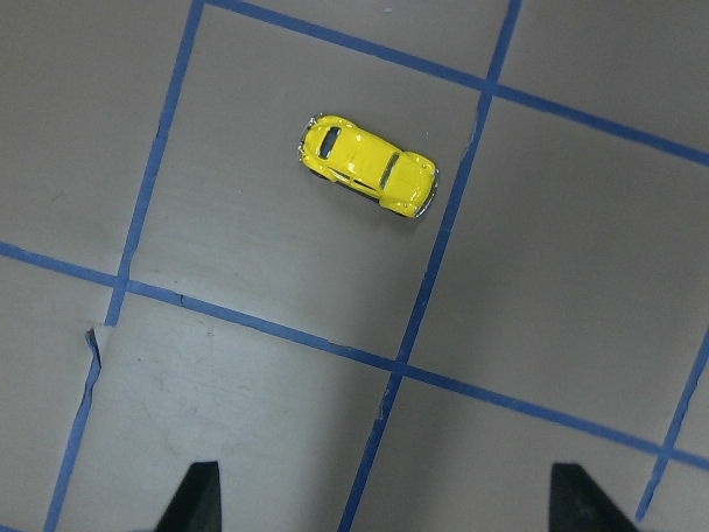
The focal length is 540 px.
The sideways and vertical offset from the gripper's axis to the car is 0.3 inches left and 5.0 inches up.
